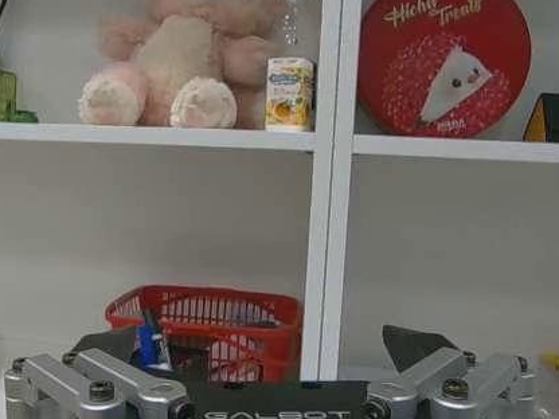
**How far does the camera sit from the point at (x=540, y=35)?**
Approximately 73.6 cm

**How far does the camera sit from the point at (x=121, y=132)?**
Approximately 54.6 cm

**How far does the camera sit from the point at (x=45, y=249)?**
Approximately 81.5 cm

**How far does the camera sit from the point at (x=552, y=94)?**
Approximately 66.0 cm

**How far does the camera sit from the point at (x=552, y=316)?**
Approximately 77.5 cm

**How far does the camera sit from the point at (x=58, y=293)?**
Approximately 82.0 cm

